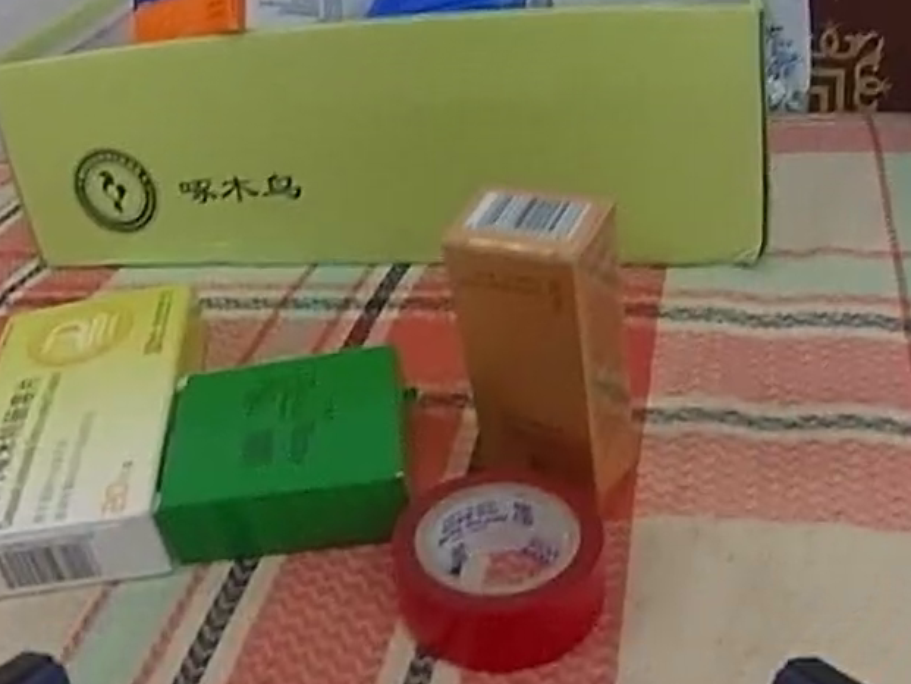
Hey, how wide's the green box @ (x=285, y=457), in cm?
6.0 centimetres
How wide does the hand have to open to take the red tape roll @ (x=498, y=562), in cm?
4.4 centimetres
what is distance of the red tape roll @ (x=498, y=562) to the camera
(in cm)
22.6 centimetres
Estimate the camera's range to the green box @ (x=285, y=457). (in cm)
26.2 centimetres
